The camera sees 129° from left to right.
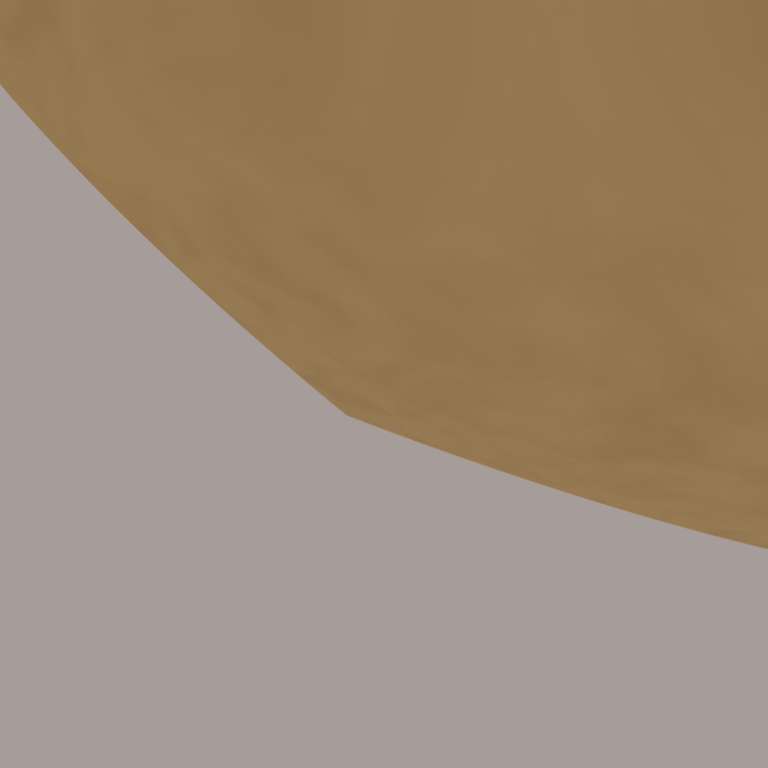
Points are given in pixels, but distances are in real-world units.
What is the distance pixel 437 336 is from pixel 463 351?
67mm

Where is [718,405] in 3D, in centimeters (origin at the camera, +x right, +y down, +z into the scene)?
(61.4, 3.9, 41.1)

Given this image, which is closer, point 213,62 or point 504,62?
point 504,62

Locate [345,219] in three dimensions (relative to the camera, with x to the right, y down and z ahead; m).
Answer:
(-0.060, -0.255, 0.486)

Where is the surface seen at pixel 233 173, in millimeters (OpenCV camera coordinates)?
(-254, -355, 461)

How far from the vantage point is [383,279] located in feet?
1.981

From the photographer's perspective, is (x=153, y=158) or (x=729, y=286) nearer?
(x=729, y=286)

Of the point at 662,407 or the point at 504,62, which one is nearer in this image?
the point at 504,62

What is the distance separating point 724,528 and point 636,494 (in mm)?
676

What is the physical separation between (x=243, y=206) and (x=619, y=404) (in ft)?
2.791

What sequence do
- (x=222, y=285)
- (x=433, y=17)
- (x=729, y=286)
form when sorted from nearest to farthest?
(x=433, y=17), (x=729, y=286), (x=222, y=285)

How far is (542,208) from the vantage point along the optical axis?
0.318 metres

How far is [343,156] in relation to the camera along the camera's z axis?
366mm

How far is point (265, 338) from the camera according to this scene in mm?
1353

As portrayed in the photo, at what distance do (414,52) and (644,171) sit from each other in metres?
0.239

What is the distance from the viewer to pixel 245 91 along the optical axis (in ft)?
0.965

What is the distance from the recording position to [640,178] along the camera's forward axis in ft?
0.715

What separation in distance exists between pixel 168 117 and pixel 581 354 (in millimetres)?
812

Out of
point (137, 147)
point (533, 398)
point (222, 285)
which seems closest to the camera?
point (137, 147)

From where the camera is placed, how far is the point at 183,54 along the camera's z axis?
23.7 centimetres

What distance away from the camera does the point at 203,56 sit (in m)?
0.241

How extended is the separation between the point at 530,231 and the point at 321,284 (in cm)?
48.1

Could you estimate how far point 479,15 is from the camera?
0.150 m
